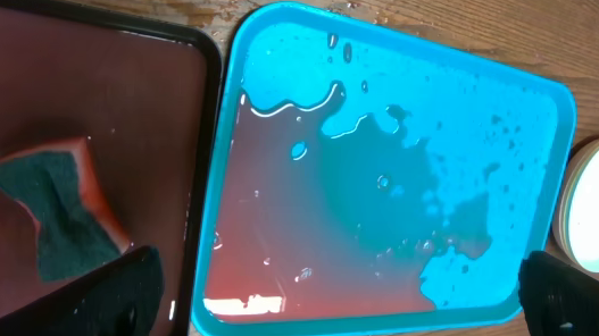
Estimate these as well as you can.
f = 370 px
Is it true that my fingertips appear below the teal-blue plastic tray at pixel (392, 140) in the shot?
yes

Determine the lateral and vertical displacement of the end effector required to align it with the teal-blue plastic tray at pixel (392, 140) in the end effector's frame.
right by 5.0 cm and down by 9.4 cm

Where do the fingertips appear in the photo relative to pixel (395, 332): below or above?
above

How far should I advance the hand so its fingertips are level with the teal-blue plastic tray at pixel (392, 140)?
25.9 cm

